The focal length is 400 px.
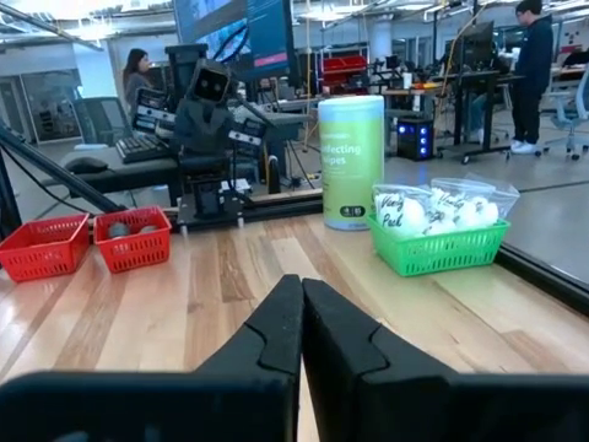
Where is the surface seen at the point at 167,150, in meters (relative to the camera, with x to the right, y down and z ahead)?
(-0.377, -0.209, 1.151)

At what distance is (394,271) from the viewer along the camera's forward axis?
53.8 cm

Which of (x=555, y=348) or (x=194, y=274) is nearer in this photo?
(x=555, y=348)

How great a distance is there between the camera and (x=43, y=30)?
12.048ft

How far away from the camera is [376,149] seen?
64.6 centimetres

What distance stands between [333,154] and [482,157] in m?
4.21

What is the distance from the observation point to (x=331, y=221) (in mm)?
696

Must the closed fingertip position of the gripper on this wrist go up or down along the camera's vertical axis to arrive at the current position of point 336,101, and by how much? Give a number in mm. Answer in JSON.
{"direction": "up", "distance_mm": 206}

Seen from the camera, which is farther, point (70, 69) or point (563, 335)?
point (70, 69)

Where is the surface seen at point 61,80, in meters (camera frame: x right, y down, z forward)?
(-2.362, -1.428, 3.841)

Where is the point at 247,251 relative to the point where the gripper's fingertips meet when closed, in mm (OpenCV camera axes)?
(-79, 29, 525)

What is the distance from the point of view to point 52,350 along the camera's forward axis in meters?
0.41

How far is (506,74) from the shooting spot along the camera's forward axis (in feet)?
12.82

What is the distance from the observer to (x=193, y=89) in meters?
0.54

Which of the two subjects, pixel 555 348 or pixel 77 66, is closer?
pixel 555 348

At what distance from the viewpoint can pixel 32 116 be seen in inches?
151.60

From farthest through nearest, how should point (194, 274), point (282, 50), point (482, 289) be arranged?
1. point (282, 50)
2. point (194, 274)
3. point (482, 289)

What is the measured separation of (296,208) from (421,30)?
14.222 feet

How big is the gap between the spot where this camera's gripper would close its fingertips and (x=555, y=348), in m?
0.37

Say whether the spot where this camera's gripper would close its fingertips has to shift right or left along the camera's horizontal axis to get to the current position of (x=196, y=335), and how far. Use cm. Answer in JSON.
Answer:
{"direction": "left", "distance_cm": 10.8}

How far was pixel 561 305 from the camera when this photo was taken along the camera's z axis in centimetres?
44.3

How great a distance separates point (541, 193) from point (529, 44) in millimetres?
1406

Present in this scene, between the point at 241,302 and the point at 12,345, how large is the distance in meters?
0.26

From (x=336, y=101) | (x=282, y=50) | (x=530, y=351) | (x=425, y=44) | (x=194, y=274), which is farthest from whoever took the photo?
(x=425, y=44)

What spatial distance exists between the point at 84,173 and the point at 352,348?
1110 mm

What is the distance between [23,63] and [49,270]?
4.25 m

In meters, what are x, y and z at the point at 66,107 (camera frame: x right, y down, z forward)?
(-2.348, -1.172, 3.908)
